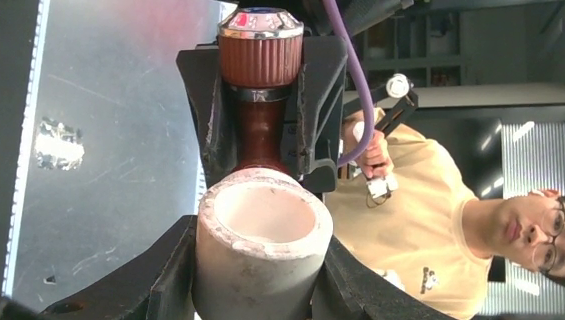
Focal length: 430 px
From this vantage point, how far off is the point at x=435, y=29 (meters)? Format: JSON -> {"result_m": 4.774}
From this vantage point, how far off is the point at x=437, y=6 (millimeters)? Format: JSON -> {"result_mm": 4278}
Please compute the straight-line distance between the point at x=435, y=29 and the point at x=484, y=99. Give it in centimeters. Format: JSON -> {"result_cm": 103.7}
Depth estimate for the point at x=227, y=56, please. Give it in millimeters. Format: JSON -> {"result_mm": 185}
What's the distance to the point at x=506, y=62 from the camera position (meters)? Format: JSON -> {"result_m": 4.341}
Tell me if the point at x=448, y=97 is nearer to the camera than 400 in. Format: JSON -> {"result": true}
